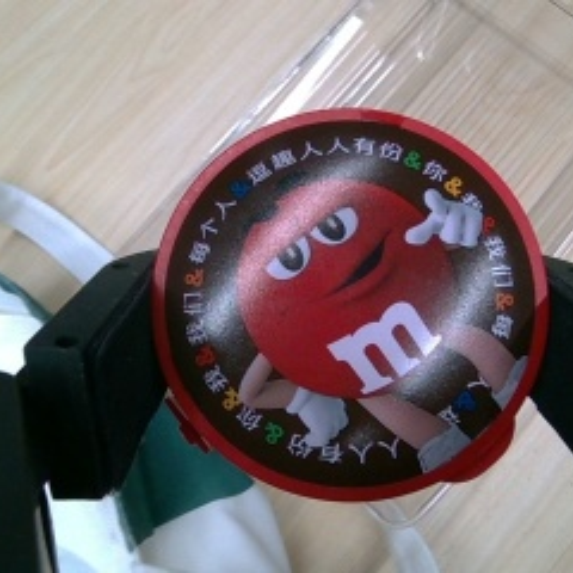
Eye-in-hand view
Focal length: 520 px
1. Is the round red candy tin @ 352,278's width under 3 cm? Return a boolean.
False
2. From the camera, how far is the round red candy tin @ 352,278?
Around 8.7 cm
